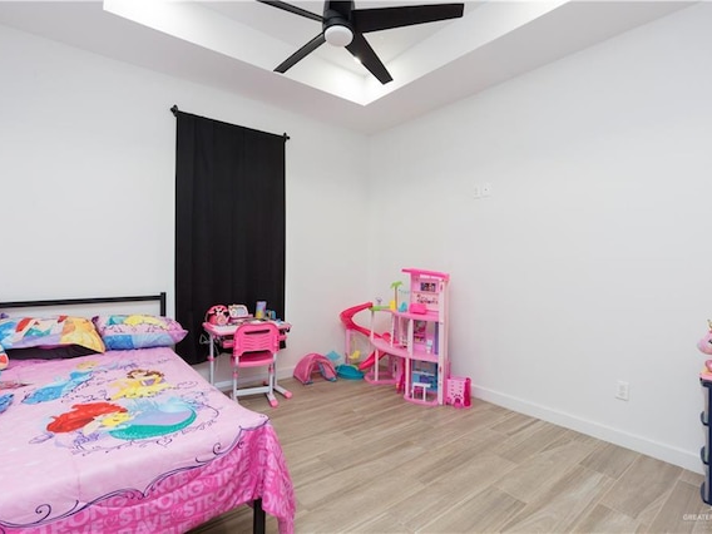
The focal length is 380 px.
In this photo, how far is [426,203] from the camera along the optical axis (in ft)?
12.9

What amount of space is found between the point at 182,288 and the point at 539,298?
293cm

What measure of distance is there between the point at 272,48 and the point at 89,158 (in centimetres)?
167

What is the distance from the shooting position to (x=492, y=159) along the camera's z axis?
3342 mm

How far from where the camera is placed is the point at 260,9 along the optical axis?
9.15 ft

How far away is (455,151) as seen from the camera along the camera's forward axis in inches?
144

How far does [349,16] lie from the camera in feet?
6.58

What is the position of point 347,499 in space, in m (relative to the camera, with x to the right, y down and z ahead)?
(-0.04, 1.19, 1.97)

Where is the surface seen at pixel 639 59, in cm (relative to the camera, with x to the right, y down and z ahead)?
(184, -134, 249)

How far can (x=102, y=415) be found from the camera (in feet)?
5.22

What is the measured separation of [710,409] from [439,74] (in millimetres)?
2810

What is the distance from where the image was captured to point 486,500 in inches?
77.9

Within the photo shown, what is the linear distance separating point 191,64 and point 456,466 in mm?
3471

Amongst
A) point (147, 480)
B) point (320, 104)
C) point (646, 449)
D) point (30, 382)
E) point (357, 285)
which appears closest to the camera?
point (147, 480)

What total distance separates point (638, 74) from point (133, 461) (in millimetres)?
3432

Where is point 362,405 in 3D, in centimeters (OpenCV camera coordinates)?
(6, 117, 323)

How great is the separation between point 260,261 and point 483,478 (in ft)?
8.45

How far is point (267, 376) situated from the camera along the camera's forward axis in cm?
374

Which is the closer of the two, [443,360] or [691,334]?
[691,334]

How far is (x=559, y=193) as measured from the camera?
2.91m

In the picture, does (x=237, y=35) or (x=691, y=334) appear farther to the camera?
(x=237, y=35)

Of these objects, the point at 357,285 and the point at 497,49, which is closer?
the point at 497,49

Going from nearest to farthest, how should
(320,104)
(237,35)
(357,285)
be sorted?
(237,35)
(320,104)
(357,285)
